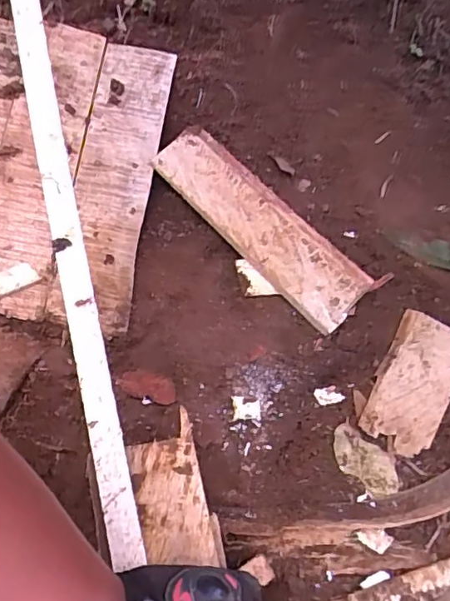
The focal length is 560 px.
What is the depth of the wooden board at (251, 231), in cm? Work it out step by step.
Edge pixels: (166, 147), (351, 309)
True span ≈ 27.7 cm
Apparent span = √((351 - 166)² + (309 - 147)²) = 246 px
Depth = focal length × true span / apparent span = 560 × 27.7 / 246 = 63.1 cm
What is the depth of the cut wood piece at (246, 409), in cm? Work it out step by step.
Edge pixels: (233, 410), (261, 410)
True span ≈ 2.7 cm
Apparent span = 261 - 233 = 28 px
Depth = focal length × true span / apparent span = 560 × 2.7 / 28 = 54.0 cm
